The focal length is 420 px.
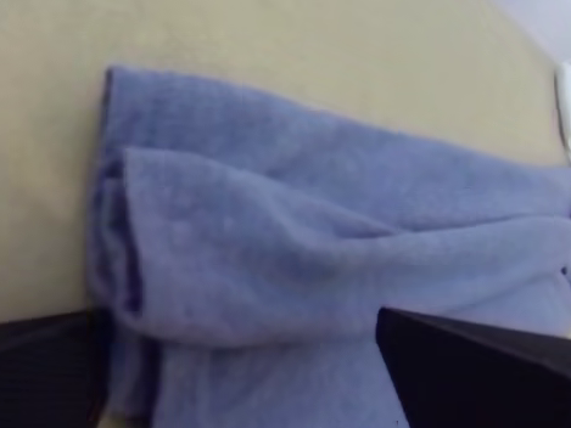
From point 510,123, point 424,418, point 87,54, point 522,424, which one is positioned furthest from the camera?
point 510,123

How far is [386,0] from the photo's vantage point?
219 millimetres

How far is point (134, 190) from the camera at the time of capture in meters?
0.099

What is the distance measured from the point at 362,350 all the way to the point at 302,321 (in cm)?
3.4

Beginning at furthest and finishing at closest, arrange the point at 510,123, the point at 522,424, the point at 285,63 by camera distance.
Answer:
the point at 510,123, the point at 285,63, the point at 522,424

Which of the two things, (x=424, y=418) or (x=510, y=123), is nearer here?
(x=424, y=418)

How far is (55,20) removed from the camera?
101 millimetres

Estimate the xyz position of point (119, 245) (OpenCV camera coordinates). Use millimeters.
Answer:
(-40, 8, 97)

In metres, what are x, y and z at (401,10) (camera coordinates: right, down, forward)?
(0.072, -0.123, 0.228)

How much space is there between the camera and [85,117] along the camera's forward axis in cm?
10.5

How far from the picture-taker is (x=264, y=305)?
0.374ft

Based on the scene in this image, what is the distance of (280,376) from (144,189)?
6.8 cm

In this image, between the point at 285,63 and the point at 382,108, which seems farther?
the point at 382,108

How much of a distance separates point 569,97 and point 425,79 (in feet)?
1.477

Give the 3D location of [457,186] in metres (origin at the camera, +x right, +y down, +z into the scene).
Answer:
(0.087, -0.014, 0.199)

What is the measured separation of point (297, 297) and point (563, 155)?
0.497 meters

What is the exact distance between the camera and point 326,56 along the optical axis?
0.567 feet

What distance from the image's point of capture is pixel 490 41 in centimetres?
33.3

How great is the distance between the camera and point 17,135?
3.62 inches

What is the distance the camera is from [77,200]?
100mm

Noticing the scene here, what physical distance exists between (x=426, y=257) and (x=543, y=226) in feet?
0.477

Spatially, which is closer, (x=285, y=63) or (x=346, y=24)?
(x=285, y=63)

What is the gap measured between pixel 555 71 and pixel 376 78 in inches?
22.19
